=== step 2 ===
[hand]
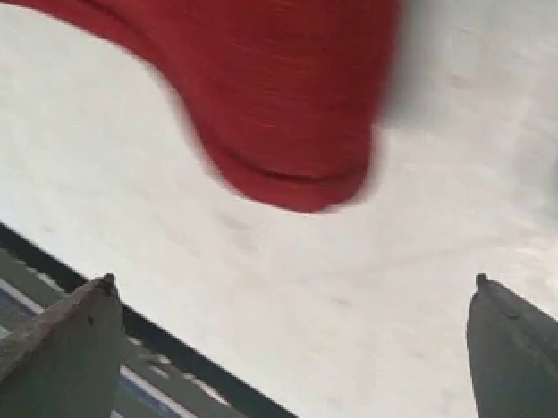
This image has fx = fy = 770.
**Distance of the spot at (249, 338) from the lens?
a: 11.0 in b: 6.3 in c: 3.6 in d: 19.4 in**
a

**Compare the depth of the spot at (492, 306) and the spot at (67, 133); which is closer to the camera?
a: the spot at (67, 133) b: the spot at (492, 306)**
b

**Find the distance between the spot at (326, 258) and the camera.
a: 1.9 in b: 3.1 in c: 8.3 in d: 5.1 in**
c

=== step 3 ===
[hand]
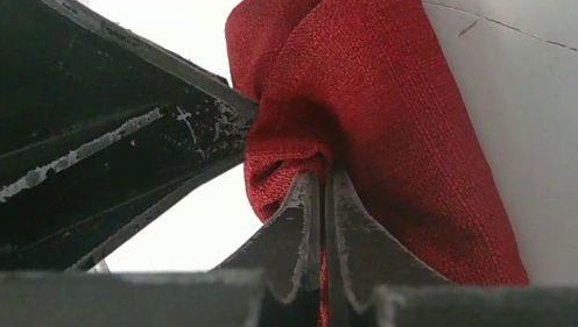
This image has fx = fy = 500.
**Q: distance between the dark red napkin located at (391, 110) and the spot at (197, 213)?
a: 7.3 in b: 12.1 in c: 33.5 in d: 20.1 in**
a

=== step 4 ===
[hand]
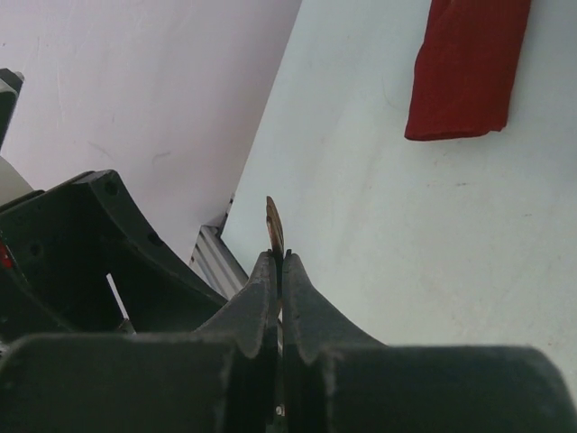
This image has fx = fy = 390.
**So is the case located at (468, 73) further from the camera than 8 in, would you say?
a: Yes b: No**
a

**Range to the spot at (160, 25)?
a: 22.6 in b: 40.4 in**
a

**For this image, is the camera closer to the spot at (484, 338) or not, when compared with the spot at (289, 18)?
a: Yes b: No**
a

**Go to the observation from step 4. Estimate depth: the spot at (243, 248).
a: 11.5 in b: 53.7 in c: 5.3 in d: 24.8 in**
d

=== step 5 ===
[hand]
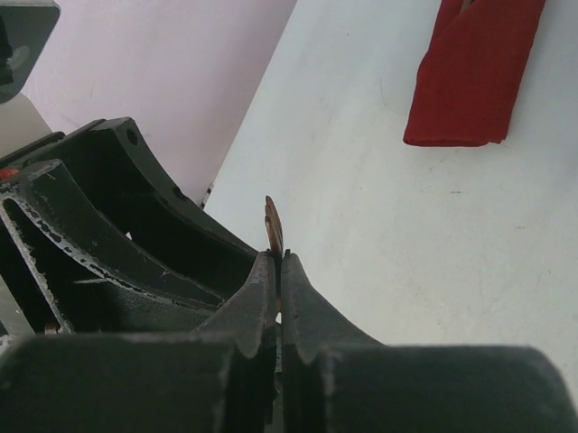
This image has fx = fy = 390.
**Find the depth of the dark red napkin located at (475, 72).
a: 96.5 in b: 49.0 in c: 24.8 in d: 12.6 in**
d

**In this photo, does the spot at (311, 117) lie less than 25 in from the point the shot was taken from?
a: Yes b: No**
a

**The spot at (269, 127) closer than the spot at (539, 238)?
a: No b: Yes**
a

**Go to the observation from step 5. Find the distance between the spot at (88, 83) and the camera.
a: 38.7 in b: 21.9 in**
b

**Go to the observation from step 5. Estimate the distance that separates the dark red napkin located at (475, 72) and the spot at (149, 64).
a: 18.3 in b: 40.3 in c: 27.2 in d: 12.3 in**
a

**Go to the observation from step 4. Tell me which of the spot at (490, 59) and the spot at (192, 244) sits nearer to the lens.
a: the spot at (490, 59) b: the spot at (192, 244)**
a

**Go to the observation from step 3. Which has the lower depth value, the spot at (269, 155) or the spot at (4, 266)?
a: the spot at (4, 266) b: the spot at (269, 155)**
a

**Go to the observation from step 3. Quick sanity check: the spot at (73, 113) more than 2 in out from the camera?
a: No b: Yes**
b

